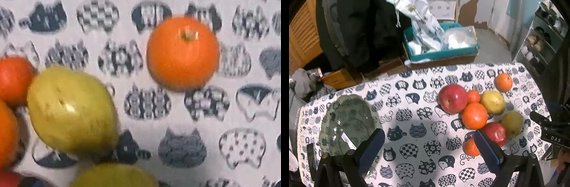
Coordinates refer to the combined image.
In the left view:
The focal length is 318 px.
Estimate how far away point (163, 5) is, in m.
0.307
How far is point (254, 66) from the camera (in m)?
0.304
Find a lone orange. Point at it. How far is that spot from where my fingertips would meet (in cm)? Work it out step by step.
Where the fingertips would meet: pixel (162, 186), depth ≈ 12.9 cm
Lone orange: pixel (183, 51), depth ≈ 24.8 cm
Ahead = object depth − fingertip depth = 24.8 − 12.9 = 11.9 cm
Right of the fingertips ≈ 1.7 cm
Down from the fingertips ≈ -7.4 cm
Straight-line distance = √(ahead² + right² + down²) = √(11.9² + 1.7² + (-7.4)²) = 14.1 cm
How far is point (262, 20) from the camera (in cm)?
31.6
